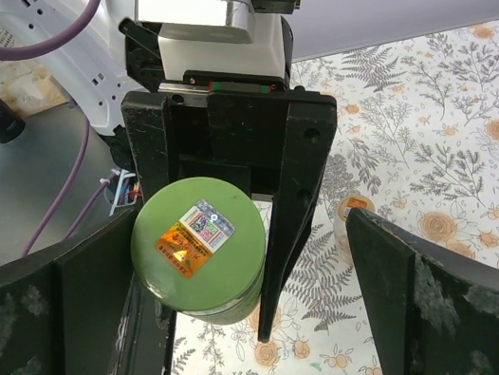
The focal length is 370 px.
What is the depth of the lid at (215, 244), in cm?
13.4
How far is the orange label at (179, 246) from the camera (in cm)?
13.6
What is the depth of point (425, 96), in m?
0.581
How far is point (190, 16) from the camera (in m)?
0.129
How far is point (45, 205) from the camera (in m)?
0.652
